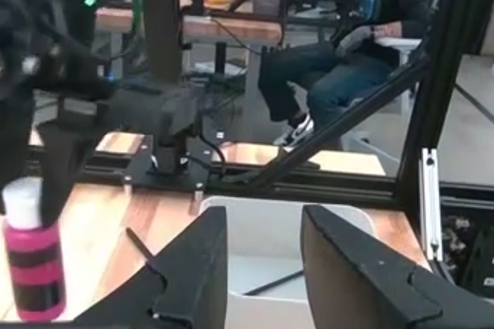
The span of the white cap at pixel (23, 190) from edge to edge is 0.02 m.
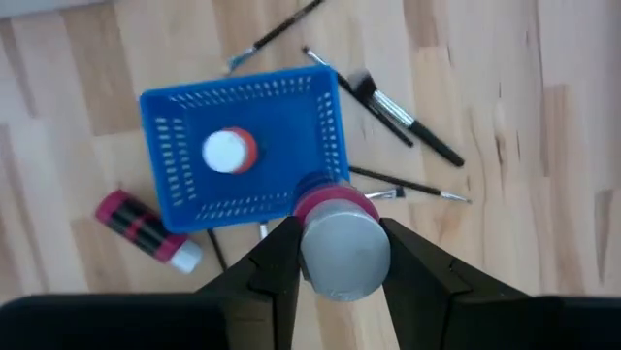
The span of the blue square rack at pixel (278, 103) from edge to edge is 0.15 m.
